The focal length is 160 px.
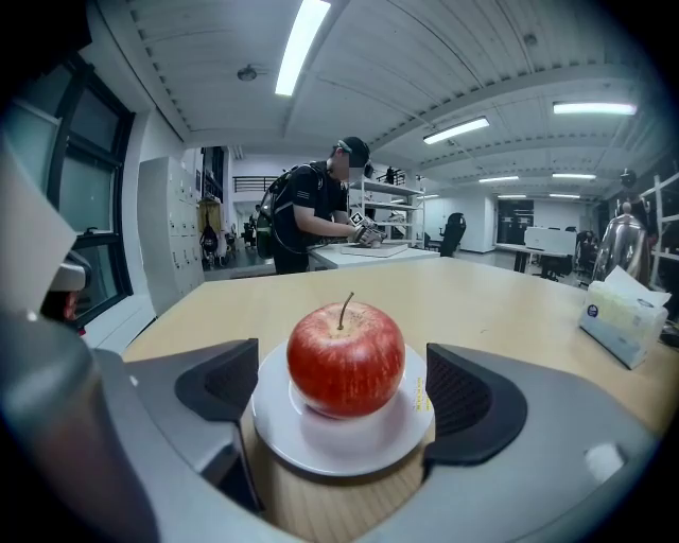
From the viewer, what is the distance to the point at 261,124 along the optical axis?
2154 mm

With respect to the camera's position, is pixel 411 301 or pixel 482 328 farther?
pixel 411 301

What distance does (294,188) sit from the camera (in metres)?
0.848

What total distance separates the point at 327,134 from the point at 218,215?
2823 mm

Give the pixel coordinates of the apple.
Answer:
(347, 358)

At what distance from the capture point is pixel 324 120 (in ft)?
7.460

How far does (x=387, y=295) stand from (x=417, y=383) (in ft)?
0.710

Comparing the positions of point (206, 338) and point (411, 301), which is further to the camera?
point (411, 301)

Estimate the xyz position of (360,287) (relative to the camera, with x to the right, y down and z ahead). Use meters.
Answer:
(0.048, 0.049, 0.367)

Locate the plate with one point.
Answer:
(318, 444)

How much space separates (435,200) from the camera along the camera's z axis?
18.291ft

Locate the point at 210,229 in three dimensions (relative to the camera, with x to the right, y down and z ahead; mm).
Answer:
(-2559, -738, 2656)

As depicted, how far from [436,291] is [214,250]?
11.840 feet

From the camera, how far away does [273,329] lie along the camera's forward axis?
0.212 meters

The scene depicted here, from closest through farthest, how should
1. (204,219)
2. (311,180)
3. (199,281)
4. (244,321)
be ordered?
(244,321) < (311,180) < (199,281) < (204,219)

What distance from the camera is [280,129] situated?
242.5 cm

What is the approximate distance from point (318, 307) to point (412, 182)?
5110mm

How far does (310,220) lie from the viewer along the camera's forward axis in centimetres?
87.6

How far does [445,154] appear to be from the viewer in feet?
10.496
